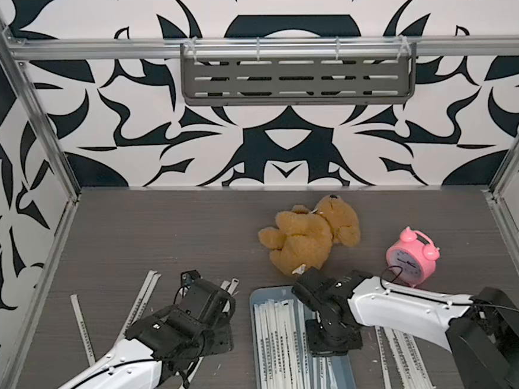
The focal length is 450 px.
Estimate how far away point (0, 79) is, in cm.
96.3
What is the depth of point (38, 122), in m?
1.070
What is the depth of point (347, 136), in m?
1.151
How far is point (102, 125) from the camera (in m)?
1.117
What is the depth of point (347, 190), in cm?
127.7
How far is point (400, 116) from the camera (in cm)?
111.4
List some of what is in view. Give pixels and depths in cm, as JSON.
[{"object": "brown teddy bear", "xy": [301, 241], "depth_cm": 97.3}, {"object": "lone wrapped straw", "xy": [76, 304], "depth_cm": 99.9}]
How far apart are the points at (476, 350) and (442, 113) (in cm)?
76.8
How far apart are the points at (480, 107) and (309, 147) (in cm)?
42.3
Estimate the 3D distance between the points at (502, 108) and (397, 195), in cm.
32.6
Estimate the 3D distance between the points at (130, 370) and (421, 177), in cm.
99.5
